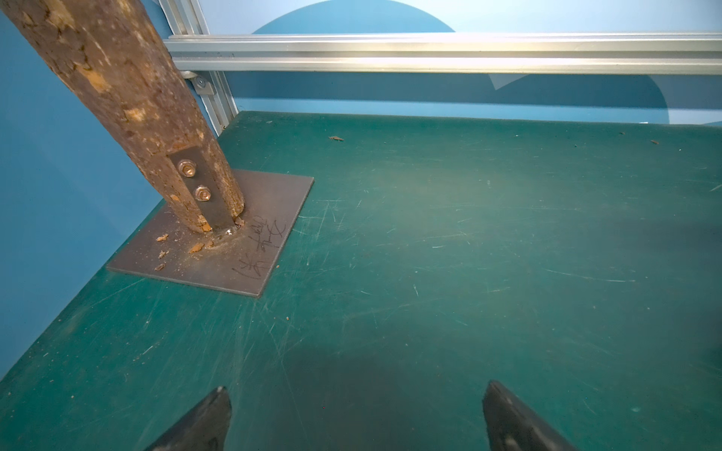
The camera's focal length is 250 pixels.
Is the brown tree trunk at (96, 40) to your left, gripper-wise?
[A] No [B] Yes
[B] Yes

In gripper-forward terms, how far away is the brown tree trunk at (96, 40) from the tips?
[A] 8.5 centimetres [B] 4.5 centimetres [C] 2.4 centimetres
[A] 8.5 centimetres

